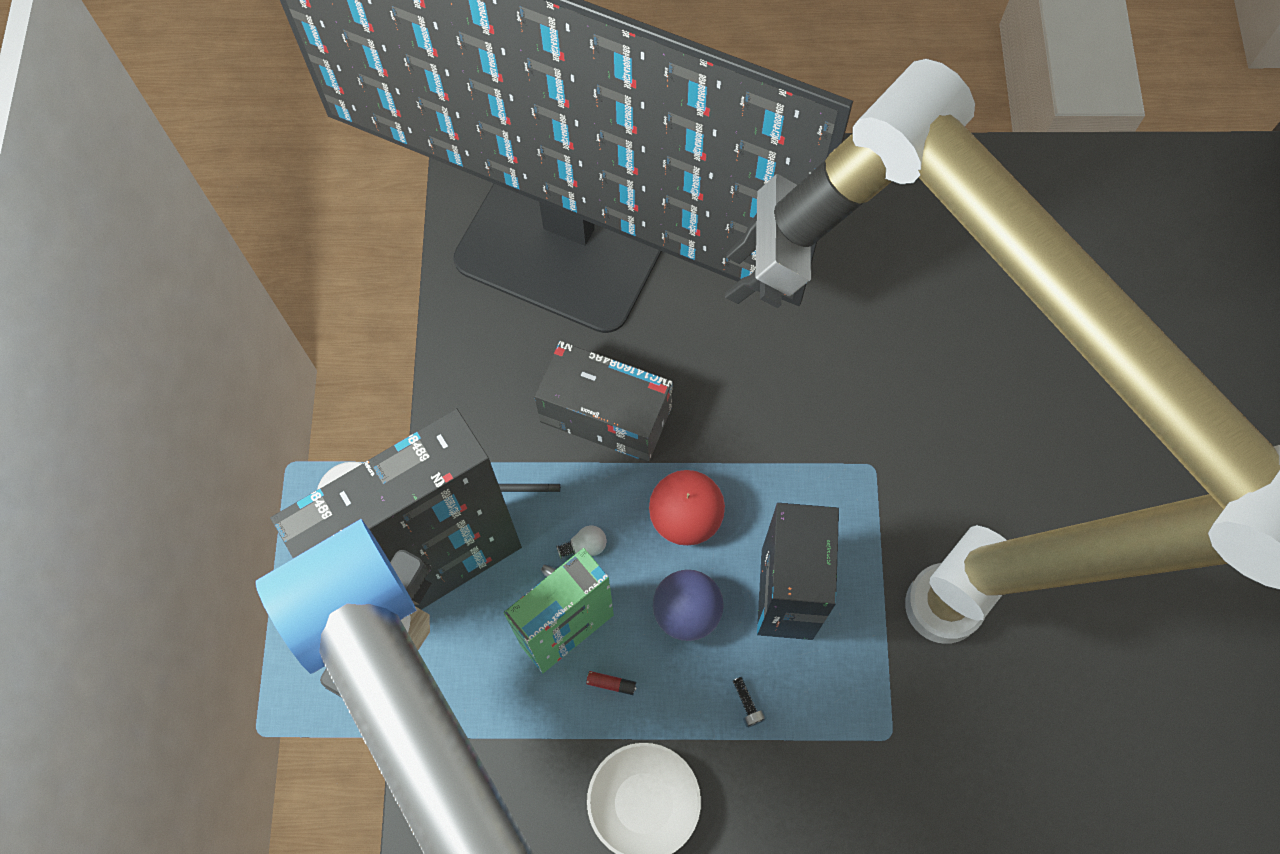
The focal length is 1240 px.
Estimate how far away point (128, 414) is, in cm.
142.4
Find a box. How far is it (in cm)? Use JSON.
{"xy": [416, 506], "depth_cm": 105.5}
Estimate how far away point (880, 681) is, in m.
1.281
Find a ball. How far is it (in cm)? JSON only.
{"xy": [688, 605], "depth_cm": 123.7}
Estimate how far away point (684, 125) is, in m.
1.120
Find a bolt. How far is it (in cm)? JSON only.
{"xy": [748, 704], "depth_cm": 125.7}
